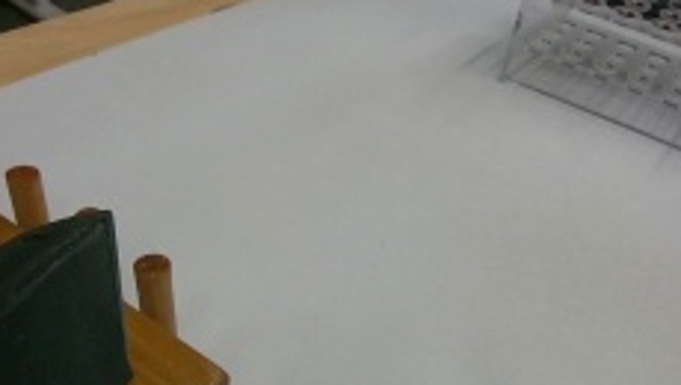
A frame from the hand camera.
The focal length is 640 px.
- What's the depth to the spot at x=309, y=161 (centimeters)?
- 35.5 centimetres.
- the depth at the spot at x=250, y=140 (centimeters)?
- 36.4 centimetres.
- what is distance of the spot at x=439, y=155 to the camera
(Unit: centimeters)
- 37.6 centimetres.
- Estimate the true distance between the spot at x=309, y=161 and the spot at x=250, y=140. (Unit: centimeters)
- 3.7 centimetres.
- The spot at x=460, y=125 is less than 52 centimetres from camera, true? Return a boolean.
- True
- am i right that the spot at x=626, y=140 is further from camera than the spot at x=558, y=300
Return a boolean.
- True
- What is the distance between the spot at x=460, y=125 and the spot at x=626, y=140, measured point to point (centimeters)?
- 11.2 centimetres.
